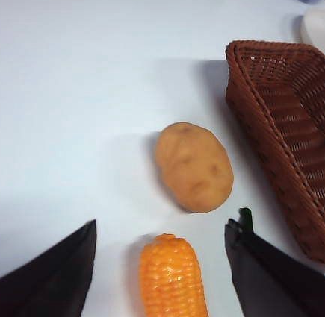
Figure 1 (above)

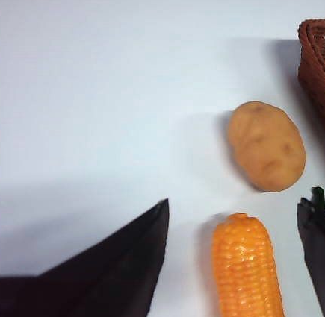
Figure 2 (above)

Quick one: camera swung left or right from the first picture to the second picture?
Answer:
Left
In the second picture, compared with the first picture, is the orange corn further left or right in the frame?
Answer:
Right
